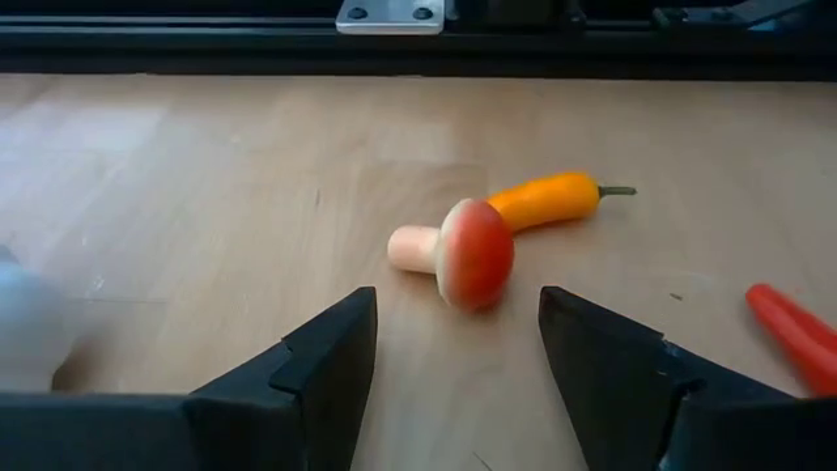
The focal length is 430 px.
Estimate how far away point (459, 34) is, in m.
0.194
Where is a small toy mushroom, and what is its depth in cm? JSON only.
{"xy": [463, 250], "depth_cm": 10.7}
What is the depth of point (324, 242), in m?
0.135
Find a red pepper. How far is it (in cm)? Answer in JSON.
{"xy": [806, 338], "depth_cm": 10.3}
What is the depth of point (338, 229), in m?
0.139
